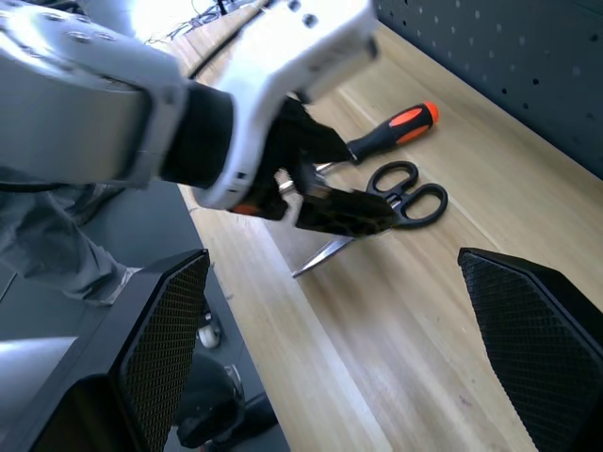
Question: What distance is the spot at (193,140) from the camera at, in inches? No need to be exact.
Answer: Close to 6 inches.

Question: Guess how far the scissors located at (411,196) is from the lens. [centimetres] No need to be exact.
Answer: Looks like 30 centimetres.

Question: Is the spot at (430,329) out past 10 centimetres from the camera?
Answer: yes

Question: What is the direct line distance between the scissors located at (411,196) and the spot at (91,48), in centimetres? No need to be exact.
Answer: I'd say 24 centimetres.

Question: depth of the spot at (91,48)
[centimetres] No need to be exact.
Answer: Approximately 13 centimetres.

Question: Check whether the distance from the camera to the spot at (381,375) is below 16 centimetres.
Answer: no

